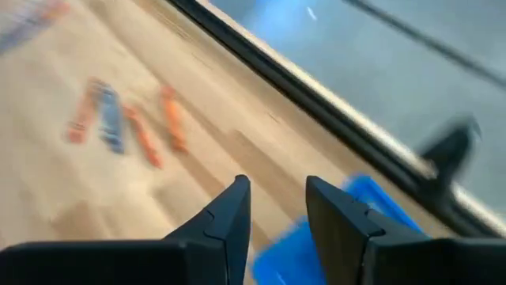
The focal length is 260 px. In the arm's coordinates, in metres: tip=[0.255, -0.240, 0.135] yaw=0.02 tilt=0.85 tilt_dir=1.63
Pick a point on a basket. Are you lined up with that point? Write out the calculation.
Basket: at (273, 257)
Where the gripper would land, going straight down: (277, 236)
Offset right in the picture ~ -0.005 m
Offset up in the picture ~ -0.022 m
Picture right, in the arm's axes = (cos(yaw), sin(yaw)) = (cos(0.02), sin(0.02)) = (1.000, 0.020)
Picture up, in the arm's axes = (-sin(yaw), cos(yaw)) = (-0.020, 1.000)
Move = offset right * picture right + offset up * picture up = -0.005 * (1.000, 0.020) + (-0.022) * (-0.020, 1.000) = (-0.005, -0.022) m
Goal = tip + move = (0.255, -0.240) + (-0.005, -0.022) = (0.250, -0.262) m
Length of the move = sqrt((-0.005)**2 + (-0.022)**2) = 0.023 m
Lined up (within 0.02 m)? 0.023 >= 0.02, so no
